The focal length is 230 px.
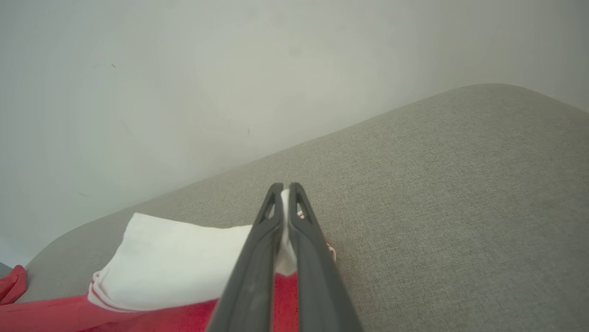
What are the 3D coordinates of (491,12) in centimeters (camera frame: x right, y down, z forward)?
(33.8, -25.9, 37.1)

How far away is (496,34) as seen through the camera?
0.39 metres

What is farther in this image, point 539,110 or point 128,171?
point 128,171

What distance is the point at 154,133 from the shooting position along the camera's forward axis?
51.2 centimetres

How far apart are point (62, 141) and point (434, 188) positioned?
0.77 m

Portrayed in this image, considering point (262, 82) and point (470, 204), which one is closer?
point (470, 204)

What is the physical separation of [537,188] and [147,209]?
1.561 ft

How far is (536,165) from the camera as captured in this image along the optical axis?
0.18 meters

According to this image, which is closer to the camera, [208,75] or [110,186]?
[208,75]

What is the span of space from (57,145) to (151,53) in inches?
14.83

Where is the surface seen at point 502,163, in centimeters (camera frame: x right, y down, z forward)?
(18.3, 0.0, 19.4)

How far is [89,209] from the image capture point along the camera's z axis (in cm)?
66.1

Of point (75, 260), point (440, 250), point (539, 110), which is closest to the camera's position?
point (440, 250)

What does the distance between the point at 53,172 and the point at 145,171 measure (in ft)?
0.90

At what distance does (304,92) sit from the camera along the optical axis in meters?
0.46

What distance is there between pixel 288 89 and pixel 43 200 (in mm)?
819

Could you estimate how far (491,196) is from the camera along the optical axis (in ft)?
0.57

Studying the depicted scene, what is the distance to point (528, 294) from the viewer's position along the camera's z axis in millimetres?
123

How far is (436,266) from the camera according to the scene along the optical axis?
151mm

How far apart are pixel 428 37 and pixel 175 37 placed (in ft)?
1.49

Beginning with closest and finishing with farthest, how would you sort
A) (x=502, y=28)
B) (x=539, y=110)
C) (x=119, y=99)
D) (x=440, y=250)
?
1. (x=440, y=250)
2. (x=539, y=110)
3. (x=502, y=28)
4. (x=119, y=99)

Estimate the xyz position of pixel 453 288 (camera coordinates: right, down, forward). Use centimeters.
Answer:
(10.0, 7.9, 13.9)

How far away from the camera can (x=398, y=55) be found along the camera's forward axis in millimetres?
416
